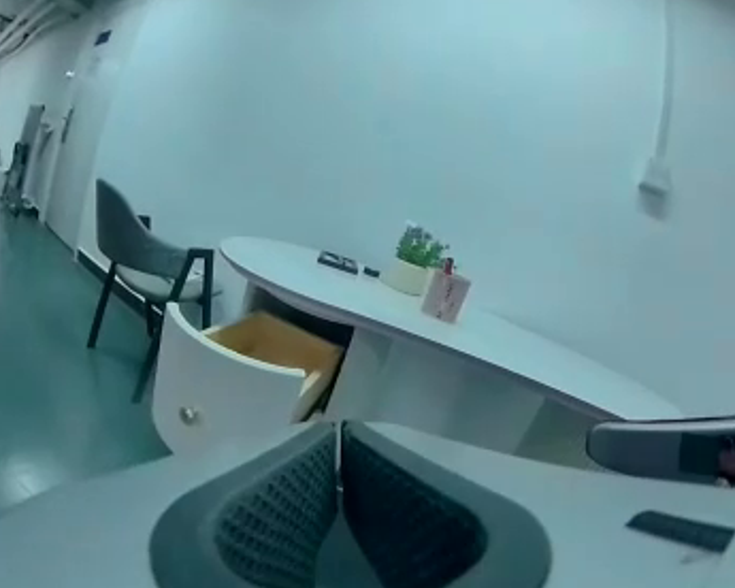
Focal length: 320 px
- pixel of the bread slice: Not in this picture
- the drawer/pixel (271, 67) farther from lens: pixel (271, 67)
